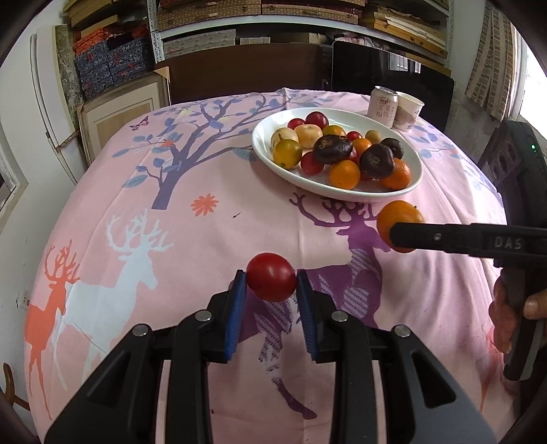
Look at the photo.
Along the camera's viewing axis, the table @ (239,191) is 24.9 centimeters out.
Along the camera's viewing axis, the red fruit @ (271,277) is 11.7 centimeters out.
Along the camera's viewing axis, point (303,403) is 11.2 centimeters out.
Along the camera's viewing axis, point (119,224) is 21.6 centimeters out.
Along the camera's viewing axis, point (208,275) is 18.2 centimeters out.
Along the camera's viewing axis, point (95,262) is 17.8 centimeters out.
